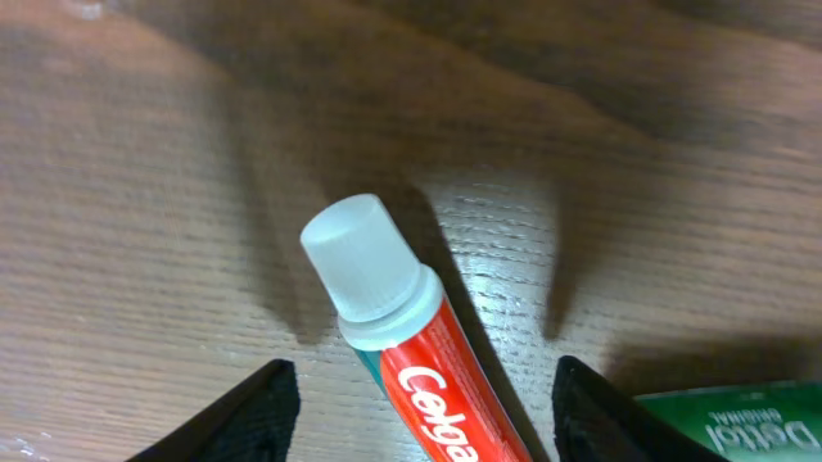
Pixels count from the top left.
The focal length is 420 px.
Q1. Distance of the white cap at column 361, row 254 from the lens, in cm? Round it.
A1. 7 cm or so.

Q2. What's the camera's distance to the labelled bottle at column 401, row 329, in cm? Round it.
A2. About 8 cm.

